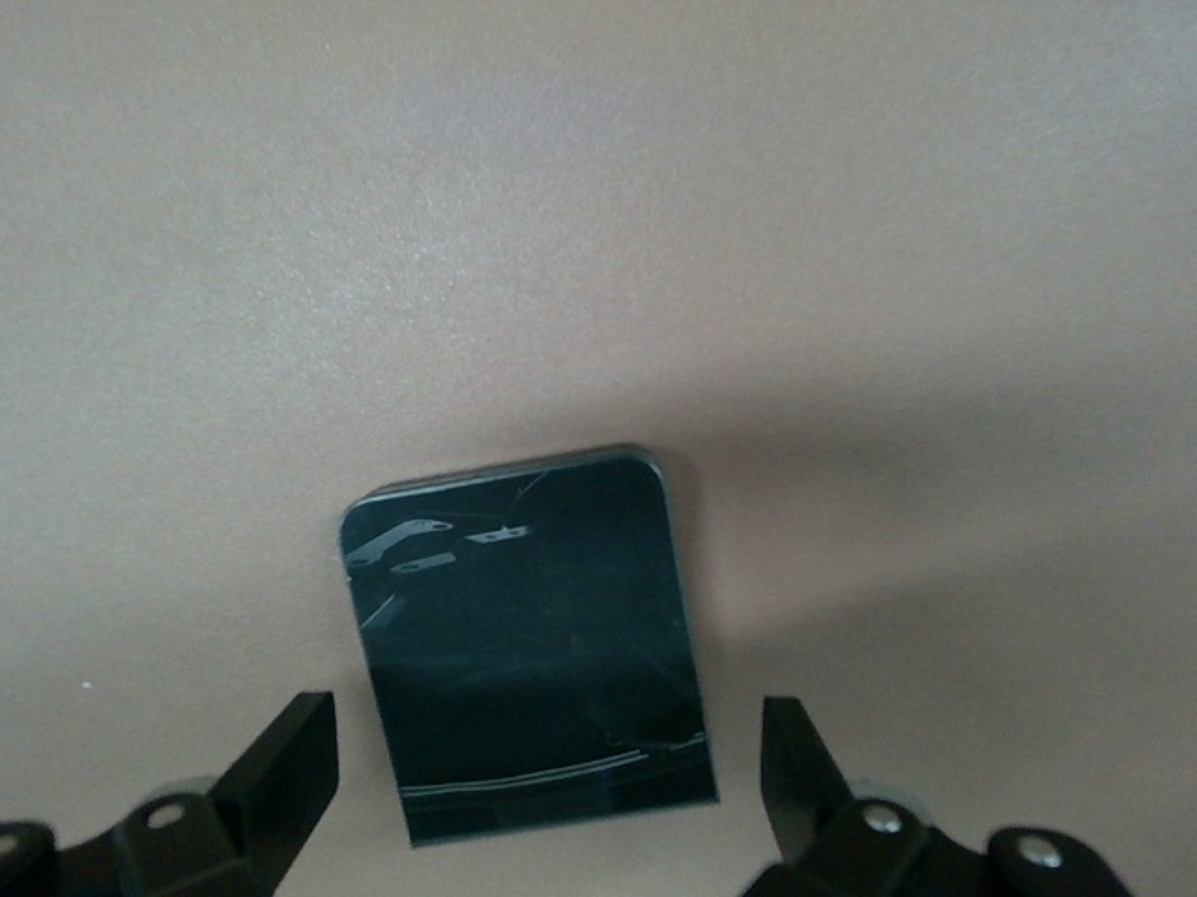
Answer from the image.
* **the phone grasp width (inches):** 2.8
* **measured depth of the phone (inches):** 6.3
